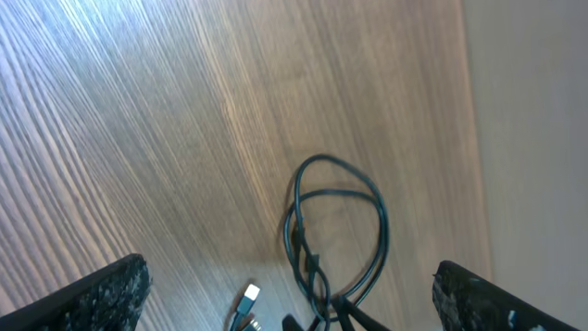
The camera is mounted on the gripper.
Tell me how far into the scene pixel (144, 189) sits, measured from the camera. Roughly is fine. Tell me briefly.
Roughly 0.26 m from the viewpoint.

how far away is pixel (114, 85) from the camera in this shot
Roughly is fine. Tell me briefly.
I'd say 0.24 m.

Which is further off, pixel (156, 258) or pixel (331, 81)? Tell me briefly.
Pixel (331, 81) is further away.

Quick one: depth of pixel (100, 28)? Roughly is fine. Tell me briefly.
Approximately 0.23 m.

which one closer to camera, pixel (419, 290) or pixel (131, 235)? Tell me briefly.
Should be pixel (131, 235).

